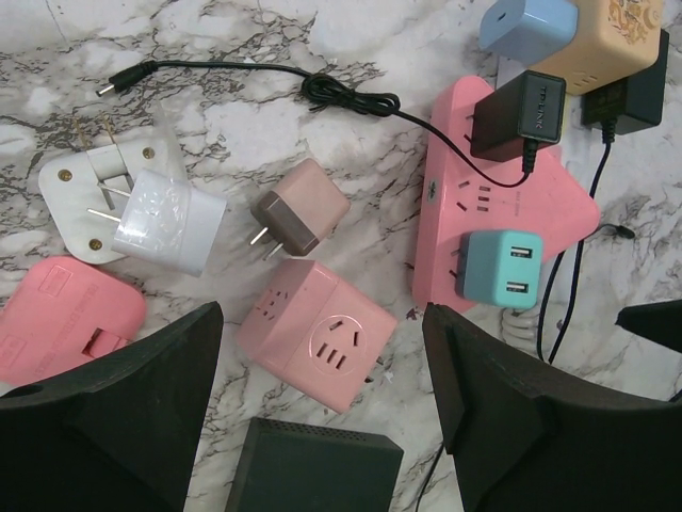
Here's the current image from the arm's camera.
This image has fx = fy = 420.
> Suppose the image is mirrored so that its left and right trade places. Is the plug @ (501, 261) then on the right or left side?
left
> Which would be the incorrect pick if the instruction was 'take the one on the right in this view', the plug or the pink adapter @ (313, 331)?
the pink adapter
